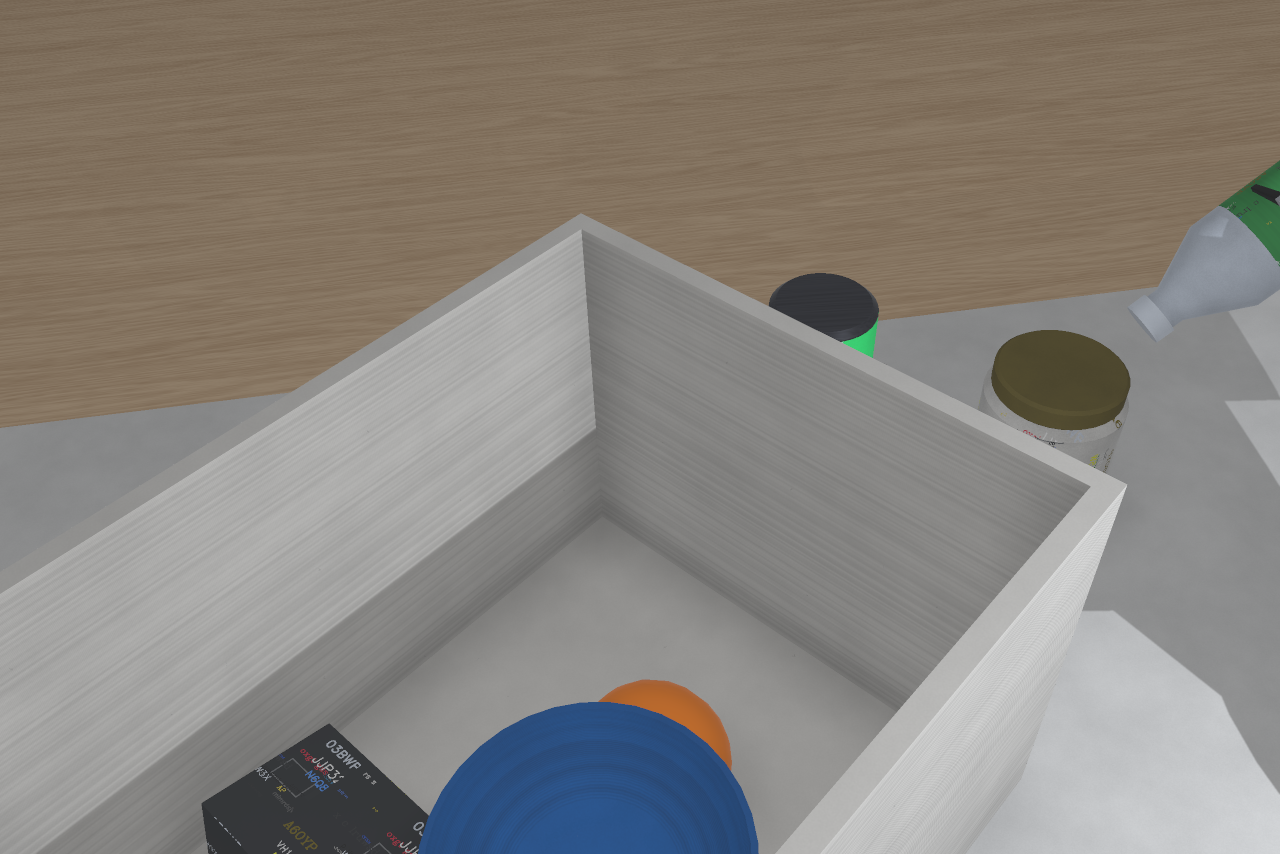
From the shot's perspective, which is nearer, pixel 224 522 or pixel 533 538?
pixel 224 522

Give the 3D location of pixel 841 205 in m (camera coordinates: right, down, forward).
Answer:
(0.430, -0.472, 2.565)

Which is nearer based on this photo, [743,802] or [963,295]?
[743,802]

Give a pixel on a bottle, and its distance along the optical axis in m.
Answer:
[1219,262], 0.752 m

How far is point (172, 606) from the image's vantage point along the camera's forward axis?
1.699 feet

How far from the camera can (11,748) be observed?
486 mm

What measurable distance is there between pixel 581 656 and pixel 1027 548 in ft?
0.90

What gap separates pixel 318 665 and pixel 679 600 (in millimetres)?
213

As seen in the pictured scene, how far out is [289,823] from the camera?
533 mm

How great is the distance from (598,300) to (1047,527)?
25.9 centimetres

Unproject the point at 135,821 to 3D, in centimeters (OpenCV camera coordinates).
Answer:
(-23.6, 18.4, 56.2)

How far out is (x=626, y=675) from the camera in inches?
26.55

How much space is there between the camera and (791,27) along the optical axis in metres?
3.19

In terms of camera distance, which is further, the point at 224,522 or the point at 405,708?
the point at 405,708

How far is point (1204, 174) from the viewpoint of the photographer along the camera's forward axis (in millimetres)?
2613

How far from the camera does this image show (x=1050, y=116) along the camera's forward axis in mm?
2812

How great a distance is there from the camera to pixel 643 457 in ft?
2.27

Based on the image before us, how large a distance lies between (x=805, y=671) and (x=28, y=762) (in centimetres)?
38.8
